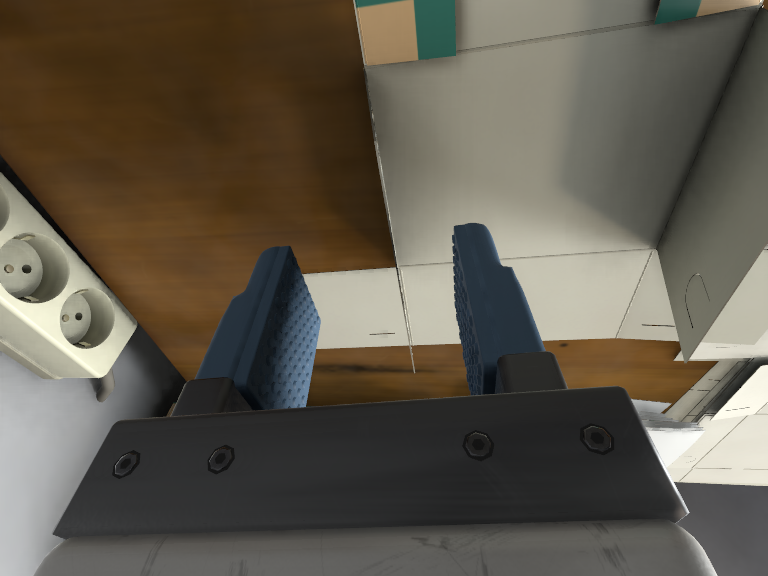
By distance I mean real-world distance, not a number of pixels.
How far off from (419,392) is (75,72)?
0.286 metres

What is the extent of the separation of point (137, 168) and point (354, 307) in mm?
139

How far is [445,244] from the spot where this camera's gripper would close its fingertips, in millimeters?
84

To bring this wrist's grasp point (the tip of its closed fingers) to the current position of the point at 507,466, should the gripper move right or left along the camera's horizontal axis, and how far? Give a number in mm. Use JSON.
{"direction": "right", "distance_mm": 20}

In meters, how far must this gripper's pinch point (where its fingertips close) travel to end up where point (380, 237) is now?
0.079

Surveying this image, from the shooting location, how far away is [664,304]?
0.221 m

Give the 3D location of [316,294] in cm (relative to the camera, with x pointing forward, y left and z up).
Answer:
(23.9, 4.3, -0.4)

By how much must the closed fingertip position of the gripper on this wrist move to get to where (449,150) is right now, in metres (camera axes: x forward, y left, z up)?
(0.037, -0.031, 0.059)

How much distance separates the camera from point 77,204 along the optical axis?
0.675 feet

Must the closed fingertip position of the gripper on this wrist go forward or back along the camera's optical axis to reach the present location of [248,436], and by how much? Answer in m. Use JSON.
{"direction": "back", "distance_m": 0.065}

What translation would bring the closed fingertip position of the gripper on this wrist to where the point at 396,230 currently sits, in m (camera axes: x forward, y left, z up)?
(0.070, -0.008, 0.027)

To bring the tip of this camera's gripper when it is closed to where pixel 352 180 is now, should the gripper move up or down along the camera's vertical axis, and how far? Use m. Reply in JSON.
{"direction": "up", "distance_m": 0.049}

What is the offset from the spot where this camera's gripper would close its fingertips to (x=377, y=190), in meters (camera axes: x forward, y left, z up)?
(0.055, 0.002, 0.045)

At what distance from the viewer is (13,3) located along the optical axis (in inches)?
5.62

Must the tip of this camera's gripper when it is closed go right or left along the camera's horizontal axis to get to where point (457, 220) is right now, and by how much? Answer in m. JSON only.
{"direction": "right", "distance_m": 0.040}

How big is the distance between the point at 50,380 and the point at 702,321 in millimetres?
374

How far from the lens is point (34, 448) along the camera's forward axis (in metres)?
0.250

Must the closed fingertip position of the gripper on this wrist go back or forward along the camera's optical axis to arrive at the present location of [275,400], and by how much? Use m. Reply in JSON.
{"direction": "back", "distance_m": 0.033}

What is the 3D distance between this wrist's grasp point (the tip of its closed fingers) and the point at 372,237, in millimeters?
79

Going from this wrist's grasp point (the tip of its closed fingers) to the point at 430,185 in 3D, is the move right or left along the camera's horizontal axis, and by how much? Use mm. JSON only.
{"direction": "right", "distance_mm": 24}
